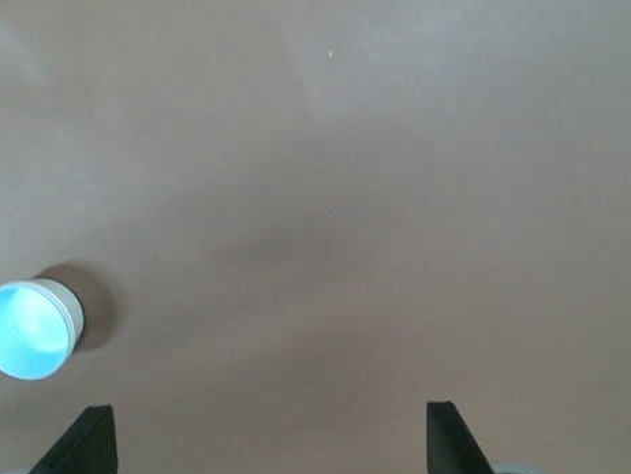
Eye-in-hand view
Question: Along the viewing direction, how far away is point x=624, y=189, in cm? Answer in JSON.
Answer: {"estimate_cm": 56.5}

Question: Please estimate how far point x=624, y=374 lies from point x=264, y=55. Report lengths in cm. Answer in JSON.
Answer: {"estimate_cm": 55.0}

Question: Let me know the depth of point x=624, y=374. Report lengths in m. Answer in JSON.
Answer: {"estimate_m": 0.621}

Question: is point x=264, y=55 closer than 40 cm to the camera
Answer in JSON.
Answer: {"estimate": false}

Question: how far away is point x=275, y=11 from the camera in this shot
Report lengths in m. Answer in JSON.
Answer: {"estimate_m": 0.550}

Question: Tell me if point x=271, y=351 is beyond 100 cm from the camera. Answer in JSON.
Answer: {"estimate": false}

